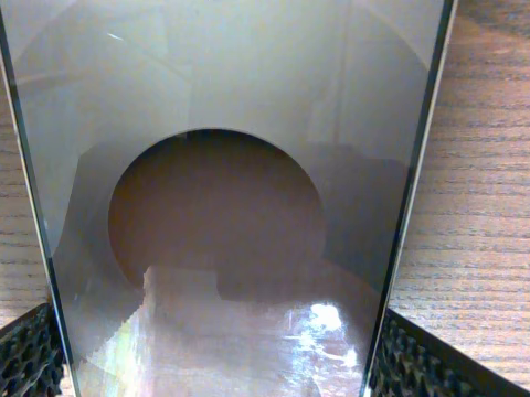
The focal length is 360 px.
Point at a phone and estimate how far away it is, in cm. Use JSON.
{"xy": [223, 116], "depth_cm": 6.9}
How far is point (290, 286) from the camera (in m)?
0.08
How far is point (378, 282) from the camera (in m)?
0.08
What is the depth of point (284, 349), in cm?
9.0
